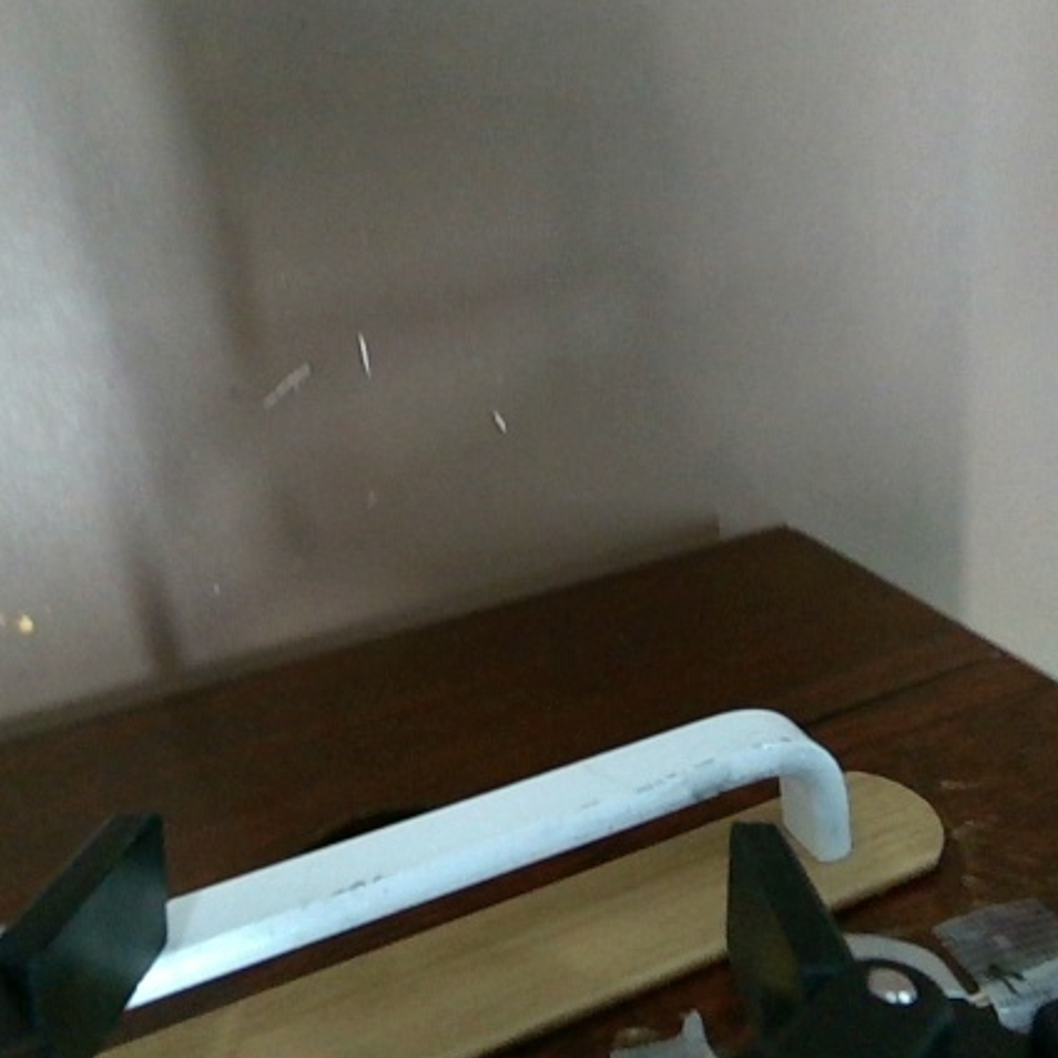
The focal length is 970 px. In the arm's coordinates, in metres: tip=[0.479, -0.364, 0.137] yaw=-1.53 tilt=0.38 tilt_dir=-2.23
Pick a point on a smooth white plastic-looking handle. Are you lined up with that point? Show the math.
Smooth white plastic-looking handle: pixel (526, 832)
Where the gripper would land: (447, 846)
Offset right in the picture ≈ 0.012 m
Offset up in the picture ≈ 0.005 m
Picture right, in the arm's axes = (cos(yaw), sin(yaw)) = (cos(-1.53), sin(-1.53)) = (0.041, -0.999)
Picture up, in the arm's axes = (-sin(yaw), cos(yaw)) = (0.999, 0.041)
Move = offset right · picture right + offset up · picture up = 0.012 · (0.041, -0.999) + 0.005 · (0.999, 0.041) = (0.005, -0.012) m
New position = tip + move = (0.479, -0.364) + (0.005, -0.012) = (0.484, -0.376) m
Length of the move = √(0.005² + (-0.012)²) = 0.013 m
Lined up (within 0.02 m)? 0.013 < 0.02, so yes
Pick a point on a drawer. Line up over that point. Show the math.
Drawer: pixel (526, 957)
Where the gripper would land: (447, 846)
Offset right in the picture ≈ 0.014 m
Offset up in the picture ≈ -0.032 m
Picture right, in the arm's axes = (cos(yaw), sin(yaw)) = (cos(-1.53), sin(-1.53)) = (0.041, -0.999)
Picture up, in the arm's axes = (-sin(yaw), cos(yaw)) = (0.999, 0.041)
Move = offset right · picture right + offset up · picture up = 0.014 · (0.041, -0.999) + (-0.032) · (0.999, 0.041) = (-0.031, -0.015) m
New position = tip + move = (0.479, -0.364) + (-0.031, -0.015) = (0.448, -0.379) m
Length of the move = √((-0.031)² + (-0.015)²) = 0.034 m
Lined up before the move (within 0.02 m)? 0.034 ≥ 0.02, so no
